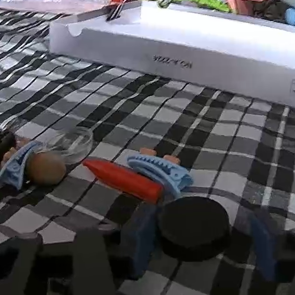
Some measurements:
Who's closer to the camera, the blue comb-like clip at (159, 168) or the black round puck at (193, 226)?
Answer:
the black round puck
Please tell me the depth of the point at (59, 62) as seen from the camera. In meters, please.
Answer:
0.349 m
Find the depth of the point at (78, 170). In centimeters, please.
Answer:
20.5 cm
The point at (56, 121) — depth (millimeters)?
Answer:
255 mm
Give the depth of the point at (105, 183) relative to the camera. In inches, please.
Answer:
7.7 in
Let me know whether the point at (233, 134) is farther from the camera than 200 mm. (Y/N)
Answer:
Y
